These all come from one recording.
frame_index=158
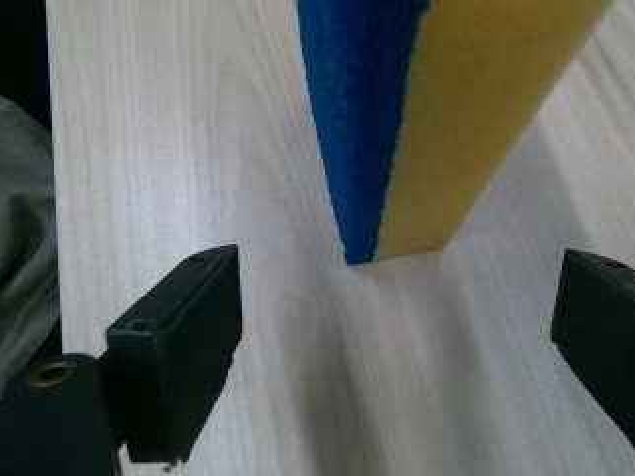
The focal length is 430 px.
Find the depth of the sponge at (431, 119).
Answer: Roughly 2.6 in
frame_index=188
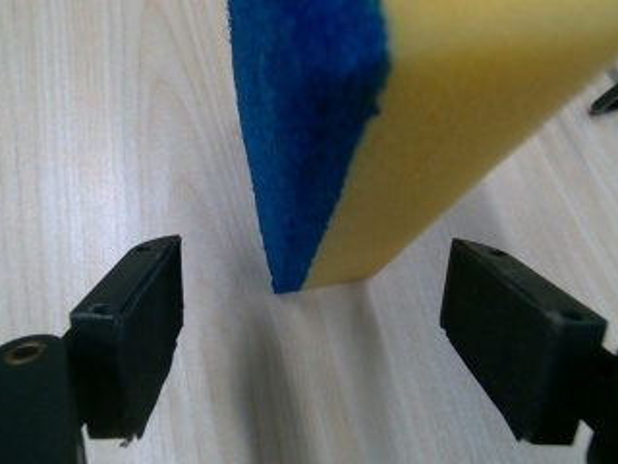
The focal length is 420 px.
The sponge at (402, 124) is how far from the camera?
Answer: Roughly 1.9 in
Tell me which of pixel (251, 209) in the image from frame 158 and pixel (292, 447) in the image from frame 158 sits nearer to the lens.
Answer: Pixel (292, 447) in the image from frame 158
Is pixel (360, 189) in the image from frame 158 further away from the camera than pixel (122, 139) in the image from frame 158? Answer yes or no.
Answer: No
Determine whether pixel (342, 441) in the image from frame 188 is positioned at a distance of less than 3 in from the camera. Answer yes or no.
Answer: No
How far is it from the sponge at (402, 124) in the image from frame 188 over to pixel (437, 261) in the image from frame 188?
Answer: Roughly 4.1 in
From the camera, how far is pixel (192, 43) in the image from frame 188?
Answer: Roughly 6.4 in
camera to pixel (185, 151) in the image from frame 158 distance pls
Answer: Roughly 6.2 in
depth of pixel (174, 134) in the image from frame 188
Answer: Roughly 5.9 in
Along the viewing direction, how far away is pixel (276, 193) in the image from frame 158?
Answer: Roughly 5.9 in
